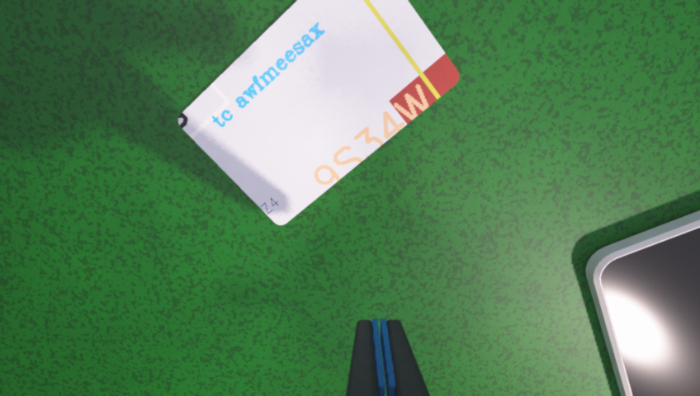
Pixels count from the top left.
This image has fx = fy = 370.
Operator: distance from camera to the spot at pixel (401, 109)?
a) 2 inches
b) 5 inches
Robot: b)
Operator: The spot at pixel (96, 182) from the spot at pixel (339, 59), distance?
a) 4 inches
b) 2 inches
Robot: a)
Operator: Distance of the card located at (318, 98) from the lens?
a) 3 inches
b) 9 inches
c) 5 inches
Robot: c)
